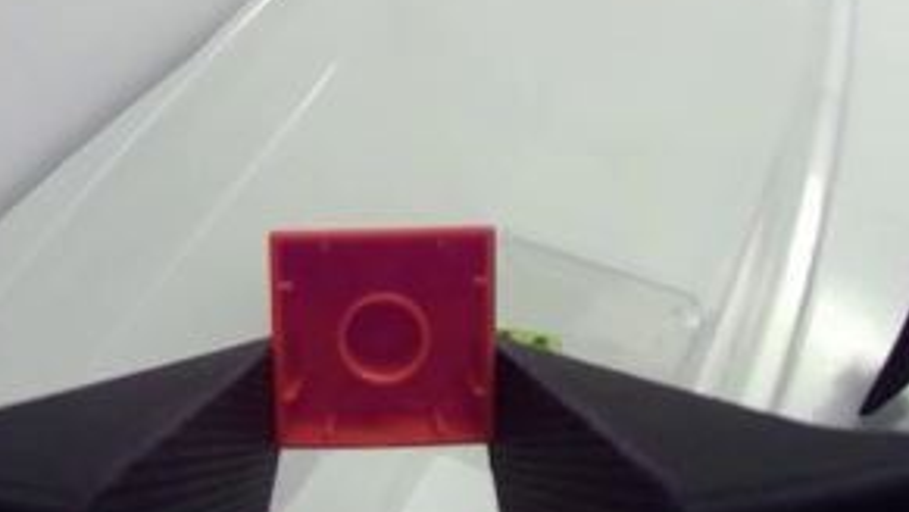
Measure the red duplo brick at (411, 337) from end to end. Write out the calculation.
Physical size ~ 3.2 cm
Endpoints: (273, 337), (491, 337)
Apparent size = 491 - 273 = 218 px
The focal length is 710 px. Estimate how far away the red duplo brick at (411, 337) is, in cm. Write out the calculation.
Distance = focal length * physical size / apparent size = 710 * 3.2 / 218 = 10.4 cm
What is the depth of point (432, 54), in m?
0.324
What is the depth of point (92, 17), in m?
0.487
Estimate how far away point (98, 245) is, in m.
0.196
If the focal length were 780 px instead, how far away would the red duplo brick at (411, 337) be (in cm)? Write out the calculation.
Distance = focal length * physical size / apparent size = 780 * 3.2 / 218 = 11.4 cm
